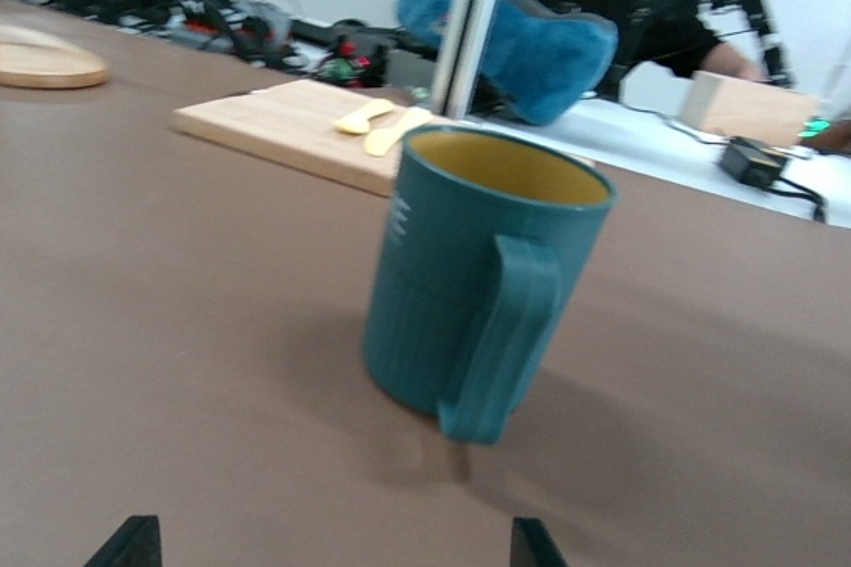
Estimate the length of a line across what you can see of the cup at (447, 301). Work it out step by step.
Actual span ≈ 11.4 cm
Edge pixels: (402, 402), (522, 140)
Apparent span = √((522 − 402)² + (402 − 140)²) = 288 px
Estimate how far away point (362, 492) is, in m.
0.196
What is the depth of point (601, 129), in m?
0.902
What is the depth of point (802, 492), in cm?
24.0
